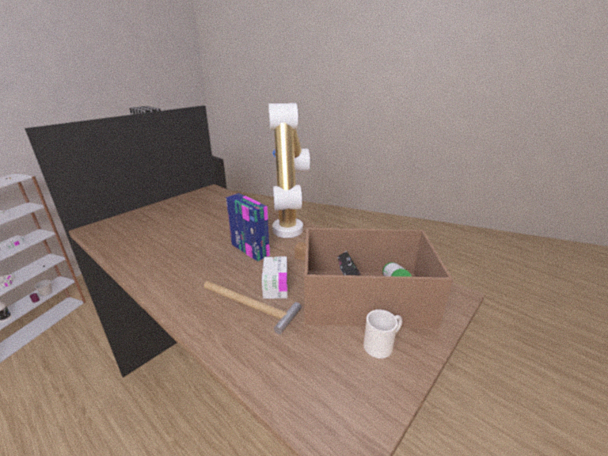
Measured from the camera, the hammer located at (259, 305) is 37.9 in away.
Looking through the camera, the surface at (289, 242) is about 52.0 in away.
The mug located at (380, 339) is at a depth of 31.4 in.
